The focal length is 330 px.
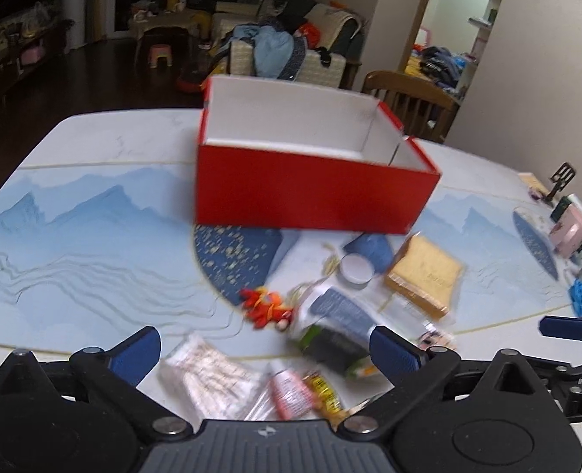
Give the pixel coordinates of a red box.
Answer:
[313, 179]

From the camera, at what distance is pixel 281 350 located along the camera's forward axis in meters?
0.276

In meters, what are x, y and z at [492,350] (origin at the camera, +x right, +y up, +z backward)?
(0.248, -0.133, -0.323)

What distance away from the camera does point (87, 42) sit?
3.231 m

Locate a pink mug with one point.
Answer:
(569, 234)

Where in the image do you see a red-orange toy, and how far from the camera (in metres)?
(267, 308), 0.288 metres

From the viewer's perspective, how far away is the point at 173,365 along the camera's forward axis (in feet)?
0.735

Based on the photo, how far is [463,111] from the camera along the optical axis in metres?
1.132

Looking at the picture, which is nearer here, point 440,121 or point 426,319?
point 426,319

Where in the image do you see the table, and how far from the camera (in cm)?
(74,231), 31.2 cm

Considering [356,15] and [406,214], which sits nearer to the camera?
[406,214]

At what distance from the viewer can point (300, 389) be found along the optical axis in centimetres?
22.9

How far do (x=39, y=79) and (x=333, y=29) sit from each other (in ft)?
9.299

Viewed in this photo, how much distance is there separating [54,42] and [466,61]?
4542 millimetres

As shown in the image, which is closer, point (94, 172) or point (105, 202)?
point (105, 202)

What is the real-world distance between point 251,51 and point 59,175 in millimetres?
1580

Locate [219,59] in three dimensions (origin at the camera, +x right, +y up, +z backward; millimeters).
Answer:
(-437, 1150, -1845)

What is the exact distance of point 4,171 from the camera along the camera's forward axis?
4.334 ft

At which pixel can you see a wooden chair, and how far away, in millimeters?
[408,92], 1124 millimeters

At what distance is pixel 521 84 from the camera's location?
82.6 cm

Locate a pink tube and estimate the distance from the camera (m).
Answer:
[287, 390], 0.226 m

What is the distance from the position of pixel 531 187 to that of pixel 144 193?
0.904m

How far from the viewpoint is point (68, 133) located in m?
0.448
